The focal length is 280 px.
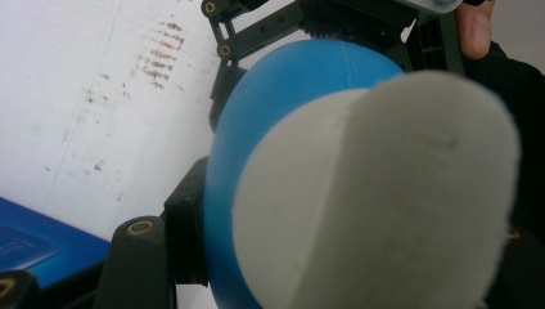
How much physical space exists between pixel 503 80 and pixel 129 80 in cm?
46.9

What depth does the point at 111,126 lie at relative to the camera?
316mm

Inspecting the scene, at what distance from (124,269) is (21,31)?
38.4cm

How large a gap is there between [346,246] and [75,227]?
0.37 m

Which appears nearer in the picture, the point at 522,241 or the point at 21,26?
the point at 522,241

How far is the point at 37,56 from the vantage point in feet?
1.02

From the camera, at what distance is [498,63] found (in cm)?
37.2

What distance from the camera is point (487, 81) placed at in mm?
365

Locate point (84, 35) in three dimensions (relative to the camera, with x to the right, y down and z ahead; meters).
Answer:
(-0.210, -0.133, 0.309)

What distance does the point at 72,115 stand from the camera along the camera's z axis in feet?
1.03

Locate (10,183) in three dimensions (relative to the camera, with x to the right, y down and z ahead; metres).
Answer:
(-0.304, 0.033, 0.321)

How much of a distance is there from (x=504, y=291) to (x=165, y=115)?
31.7 cm

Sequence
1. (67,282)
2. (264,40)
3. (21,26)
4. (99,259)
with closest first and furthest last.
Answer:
(67,282), (264,40), (99,259), (21,26)

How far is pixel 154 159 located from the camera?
319 mm

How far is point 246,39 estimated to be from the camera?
5.86 inches

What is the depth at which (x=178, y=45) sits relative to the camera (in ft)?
1.01

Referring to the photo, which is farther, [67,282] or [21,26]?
[21,26]
